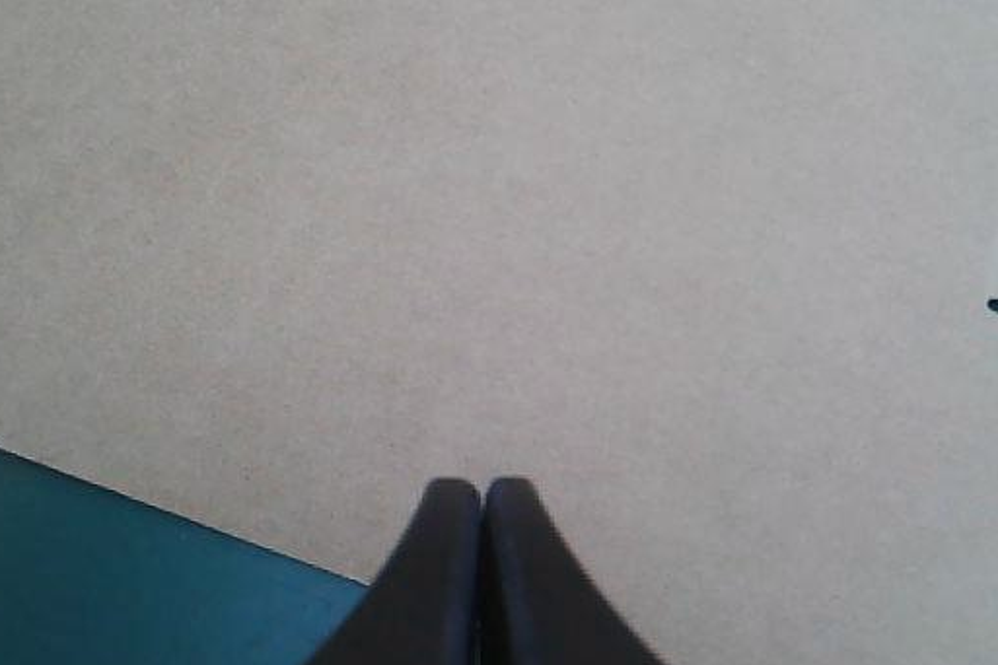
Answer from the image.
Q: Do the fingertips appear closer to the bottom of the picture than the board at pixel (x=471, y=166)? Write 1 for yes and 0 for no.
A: 1
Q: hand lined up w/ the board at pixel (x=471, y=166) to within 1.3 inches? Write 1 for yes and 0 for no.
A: 1
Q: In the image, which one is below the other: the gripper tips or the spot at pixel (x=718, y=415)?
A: the gripper tips
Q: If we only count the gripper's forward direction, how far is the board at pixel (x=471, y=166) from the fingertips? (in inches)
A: 4.7
